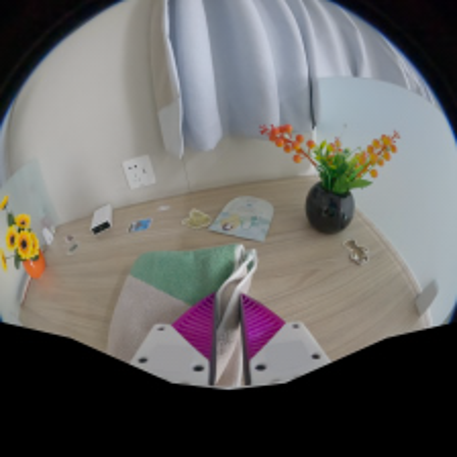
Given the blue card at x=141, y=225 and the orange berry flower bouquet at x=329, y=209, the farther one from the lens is the blue card.
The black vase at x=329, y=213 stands 7.8 cm high.
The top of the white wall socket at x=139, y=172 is 13.1 cm above the work surface.
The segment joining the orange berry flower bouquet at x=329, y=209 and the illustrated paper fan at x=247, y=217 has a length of 16.9 cm.
